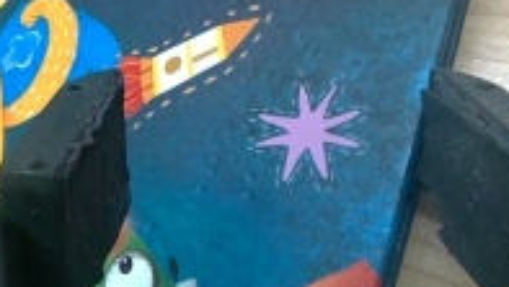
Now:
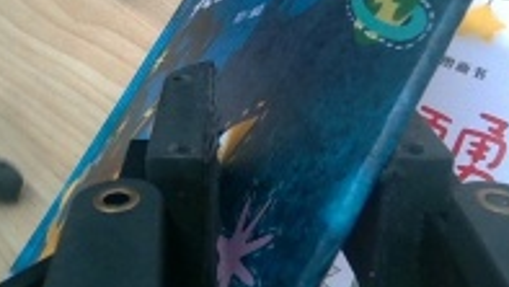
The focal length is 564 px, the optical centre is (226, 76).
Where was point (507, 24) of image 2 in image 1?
out of view
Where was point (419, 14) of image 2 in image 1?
on the gripper
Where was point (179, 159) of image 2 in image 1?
on the gripper
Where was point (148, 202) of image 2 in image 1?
on the gripper
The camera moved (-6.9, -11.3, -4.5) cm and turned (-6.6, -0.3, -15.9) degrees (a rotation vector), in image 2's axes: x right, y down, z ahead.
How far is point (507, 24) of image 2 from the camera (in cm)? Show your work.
In image 1: out of view, so can't triangulate
Depth: about 23.1 cm
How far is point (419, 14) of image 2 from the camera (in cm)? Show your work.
In image 1: it moves with the camera, so can't triangulate
Depth: about 8.1 cm
